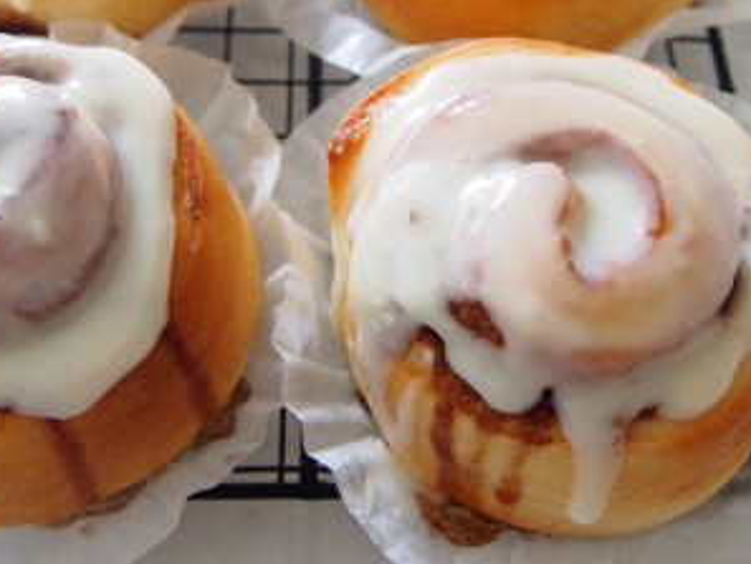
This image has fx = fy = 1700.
Query: The cinnamon roll seen at column 562, row 284 less wide than 3.6 centimeters? Answer in JSON.
Result: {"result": false}
Query: Who's closer to the camera, the cinnamon roll seen at column 562, row 284 or the black wire cooling rack seen at column 317, row 82? Answer in JSON.
Result: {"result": "cinnamon roll"}
Query: How far away from the viewer does the white parchment paper liner seen at column 623, row 562 sit? Answer in cm. Answer in JSON.
Result: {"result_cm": 30.7}
